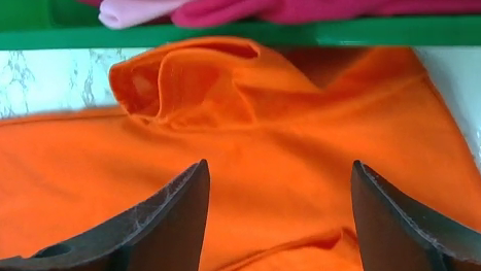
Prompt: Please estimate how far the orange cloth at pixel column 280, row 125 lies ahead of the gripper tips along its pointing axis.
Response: 7.8 centimeters along the approach axis.

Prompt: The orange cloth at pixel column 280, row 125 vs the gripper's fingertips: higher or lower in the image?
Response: The orange cloth at pixel column 280, row 125 is higher in the image.

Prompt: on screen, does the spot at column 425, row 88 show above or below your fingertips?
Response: In the shot, the spot at column 425, row 88 is above the fingertips.

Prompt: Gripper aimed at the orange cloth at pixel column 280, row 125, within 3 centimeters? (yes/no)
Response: No

